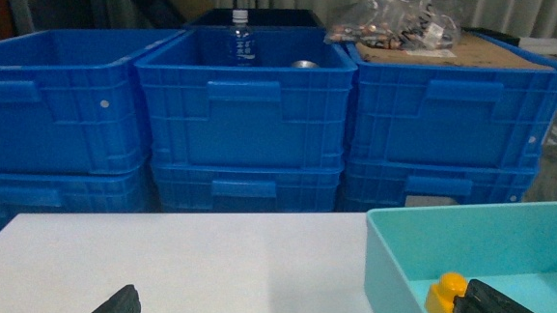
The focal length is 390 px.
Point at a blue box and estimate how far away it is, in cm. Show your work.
Position in the image: (269, 115)
Edges: (146, 97), (346, 99)
Size in pixels = √((346 - 146)² + (99 - 97)²) = 200 px
True size ≈ 29.2 cm
Depth = focal length · true size / size in pixels = 390 · 29.2 / 200 = 56.9 cm
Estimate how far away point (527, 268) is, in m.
0.474
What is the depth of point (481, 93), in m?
0.564
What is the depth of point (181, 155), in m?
0.619
